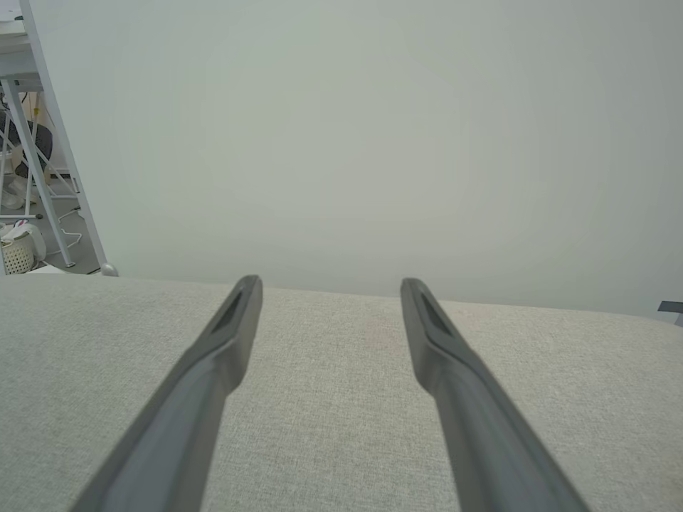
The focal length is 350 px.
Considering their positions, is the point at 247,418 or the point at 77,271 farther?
the point at 77,271

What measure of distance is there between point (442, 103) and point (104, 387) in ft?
1.710

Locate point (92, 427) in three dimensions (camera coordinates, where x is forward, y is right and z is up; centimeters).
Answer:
(25.1, -19.1, -13.2)

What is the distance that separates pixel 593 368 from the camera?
32.9 cm

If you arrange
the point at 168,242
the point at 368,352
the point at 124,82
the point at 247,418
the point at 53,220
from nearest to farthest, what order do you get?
the point at 247,418 → the point at 368,352 → the point at 124,82 → the point at 168,242 → the point at 53,220

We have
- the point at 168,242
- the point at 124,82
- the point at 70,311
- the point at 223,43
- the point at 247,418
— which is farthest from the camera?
the point at 168,242

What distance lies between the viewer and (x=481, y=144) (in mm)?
512

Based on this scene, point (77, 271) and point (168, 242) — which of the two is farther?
point (77, 271)

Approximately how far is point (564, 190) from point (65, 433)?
0.636 m

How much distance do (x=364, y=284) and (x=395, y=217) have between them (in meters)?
0.143

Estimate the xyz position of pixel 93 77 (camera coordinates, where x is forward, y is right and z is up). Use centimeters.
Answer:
(58.3, -44.3, 31.9)

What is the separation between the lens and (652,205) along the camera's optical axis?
0.504 metres

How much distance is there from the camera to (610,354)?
13.71 inches

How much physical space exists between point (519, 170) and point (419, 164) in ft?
0.459

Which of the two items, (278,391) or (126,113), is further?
(126,113)

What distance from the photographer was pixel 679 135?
461mm

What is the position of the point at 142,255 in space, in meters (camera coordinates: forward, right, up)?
(0.741, -0.439, 0.001)

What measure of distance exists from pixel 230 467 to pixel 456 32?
54.1cm

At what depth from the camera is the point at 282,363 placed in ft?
1.044

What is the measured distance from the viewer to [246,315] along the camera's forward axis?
0.293ft

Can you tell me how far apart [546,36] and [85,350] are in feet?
2.111

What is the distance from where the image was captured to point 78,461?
0.227 metres

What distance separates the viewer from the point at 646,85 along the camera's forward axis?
0.446 meters
